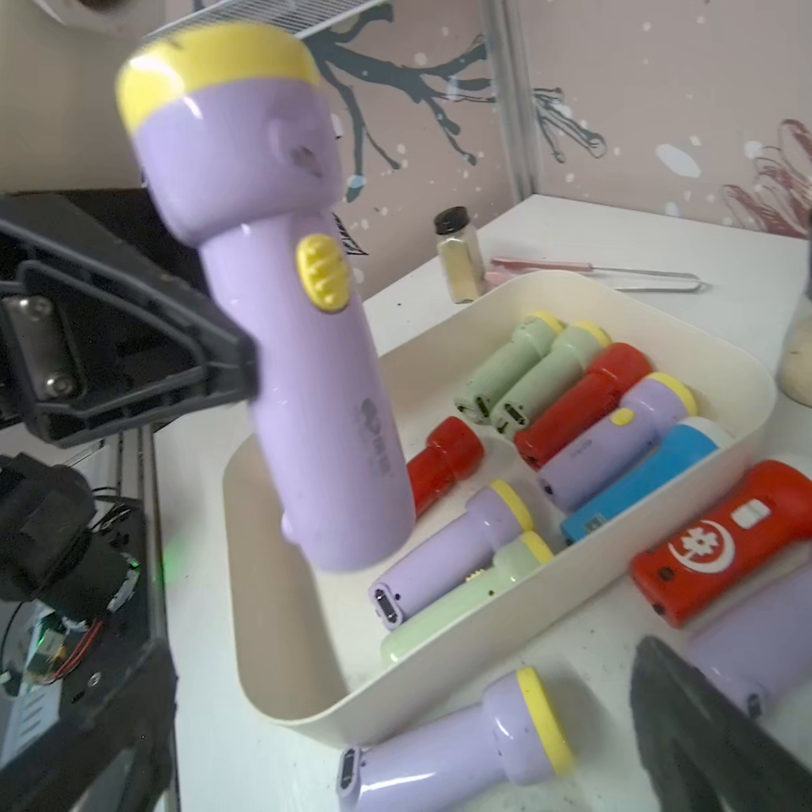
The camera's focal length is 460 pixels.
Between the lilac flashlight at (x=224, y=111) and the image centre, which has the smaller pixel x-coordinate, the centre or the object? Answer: the object
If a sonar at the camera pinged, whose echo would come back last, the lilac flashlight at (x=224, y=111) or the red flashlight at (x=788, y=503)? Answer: the red flashlight
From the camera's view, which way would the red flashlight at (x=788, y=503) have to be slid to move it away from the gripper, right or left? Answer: right
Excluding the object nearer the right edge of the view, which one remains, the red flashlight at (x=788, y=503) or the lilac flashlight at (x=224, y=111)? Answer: the lilac flashlight
